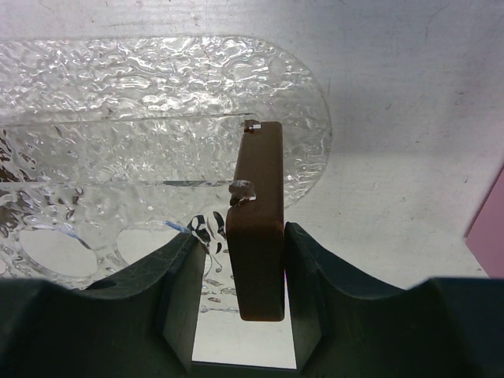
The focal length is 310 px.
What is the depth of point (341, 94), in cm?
17.3
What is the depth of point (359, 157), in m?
0.191
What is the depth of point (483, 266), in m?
0.191
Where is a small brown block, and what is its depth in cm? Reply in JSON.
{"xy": [254, 222], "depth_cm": 10.3}
